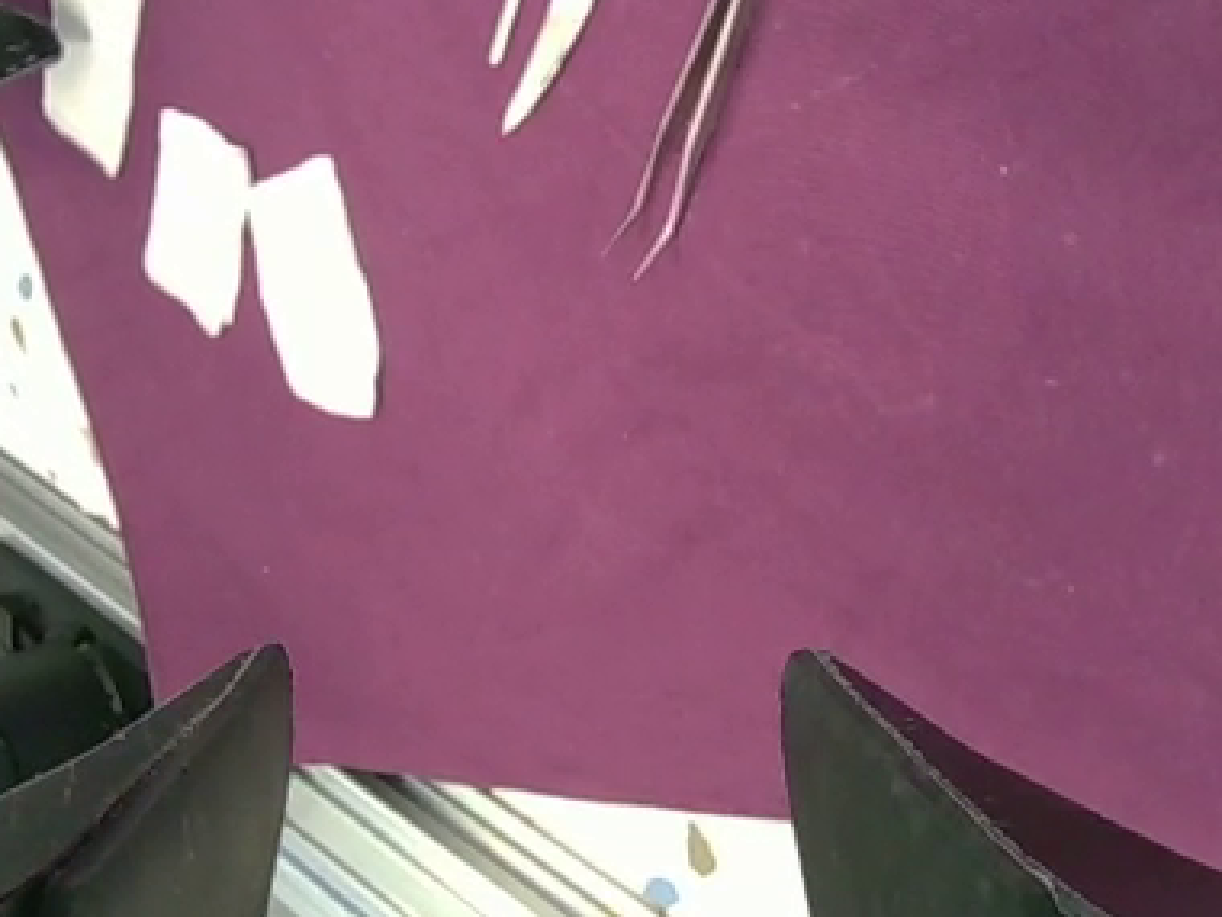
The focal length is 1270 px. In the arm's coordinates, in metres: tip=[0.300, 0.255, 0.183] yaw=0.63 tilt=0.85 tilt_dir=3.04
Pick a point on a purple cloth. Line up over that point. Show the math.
Purple cloth: pixel (1075, 374)
Where the gripper would land: (1048, 404)
Gap right in the picture ≈ 0.005 m
Gap up in the picture ≈ 0.007 m
Picture right, in the arm's axes = (cos(yaw), sin(yaw)) = (cos(0.63), sin(0.63)) = (0.808, 0.589)
Picture up, in the arm's axes = (-sin(yaw), cos(yaw)) = (-0.589, 0.808)
Move = gap right · picture right + gap up · picture up = 0.005 · (0.808, 0.589) + 0.007 · (-0.589, 0.808) = (0.000, 0.009) m
New position = tip + move = (0.300, 0.255) + (0.000, 0.009) = (0.300, 0.264) m
Length of the move = √(0.000² + 0.009²) = 0.009 m
Lined up already (within 0.02 m)? 0.009 < 0.02, so yes
